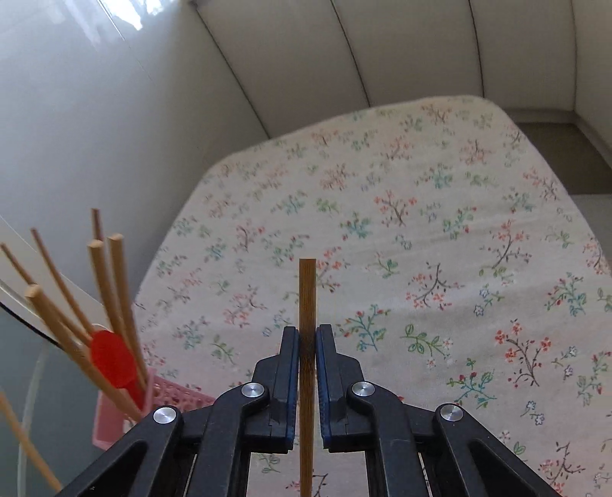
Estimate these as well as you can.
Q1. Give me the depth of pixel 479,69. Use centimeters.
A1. About 60.9 centimeters

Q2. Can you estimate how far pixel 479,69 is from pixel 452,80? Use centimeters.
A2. About 10.3 centimeters

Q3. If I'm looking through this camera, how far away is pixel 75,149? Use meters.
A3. About 0.351 meters

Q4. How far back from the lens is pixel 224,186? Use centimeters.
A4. About 48.3 centimeters

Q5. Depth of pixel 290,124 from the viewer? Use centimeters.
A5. About 93.2 centimeters

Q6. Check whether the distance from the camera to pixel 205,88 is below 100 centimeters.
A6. Yes

